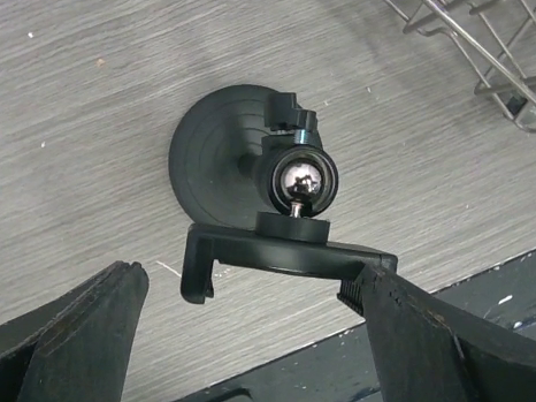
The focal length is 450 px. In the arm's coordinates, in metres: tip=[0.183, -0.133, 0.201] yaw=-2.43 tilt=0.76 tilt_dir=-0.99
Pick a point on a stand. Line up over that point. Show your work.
Stand: at (272, 196)
Where the gripper would land: (250, 270)
Gap right in the image ≈ 0.010 m
Gap up in the image ≈ 0.023 m
Image right, in the arm's axes = (cos(yaw), sin(yaw)) = (cos(-2.43), sin(-2.43)) = (-0.757, -0.653)
Image up, in the arm's axes = (-sin(yaw), cos(yaw)) = (0.653, -0.757)
Move = gap right × image right + gap up × image up = 0.010 × (-0.757, -0.653) + 0.023 × (0.653, -0.757) = (0.007, -0.024) m
Goal = tip + move = (0.183, -0.133) + (0.007, -0.024) = (0.190, -0.157) m
Distance to move = √(0.007² + (-0.024)²) = 0.025 m
Lined up to begin with (within 0.02 m)? 0.025 ≥ 0.02, so no
